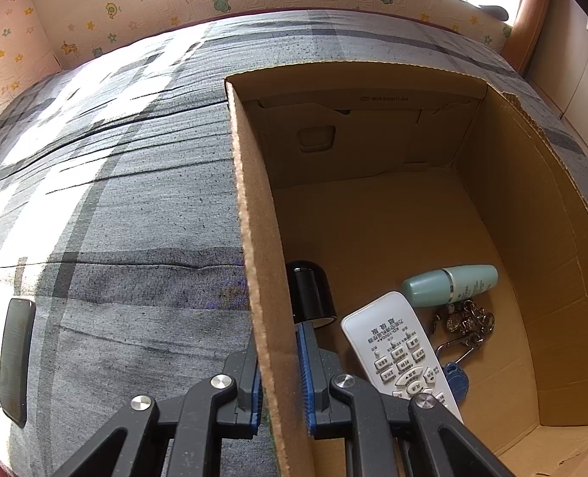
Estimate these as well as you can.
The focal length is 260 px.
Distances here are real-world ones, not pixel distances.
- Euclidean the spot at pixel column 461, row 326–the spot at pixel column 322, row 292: 0.11 m
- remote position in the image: column 400, row 348
